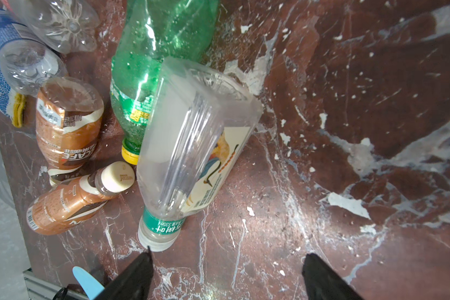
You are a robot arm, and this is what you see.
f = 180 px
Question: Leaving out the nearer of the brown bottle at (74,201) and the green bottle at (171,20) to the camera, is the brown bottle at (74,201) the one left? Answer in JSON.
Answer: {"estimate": "yes"}

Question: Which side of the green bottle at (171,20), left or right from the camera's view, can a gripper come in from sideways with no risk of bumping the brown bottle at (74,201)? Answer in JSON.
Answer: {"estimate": "right"}

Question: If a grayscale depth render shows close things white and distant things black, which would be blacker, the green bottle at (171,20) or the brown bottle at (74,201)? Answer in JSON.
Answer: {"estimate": "the brown bottle"}

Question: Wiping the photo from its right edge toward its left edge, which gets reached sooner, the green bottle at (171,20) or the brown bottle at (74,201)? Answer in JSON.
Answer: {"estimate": "the green bottle"}

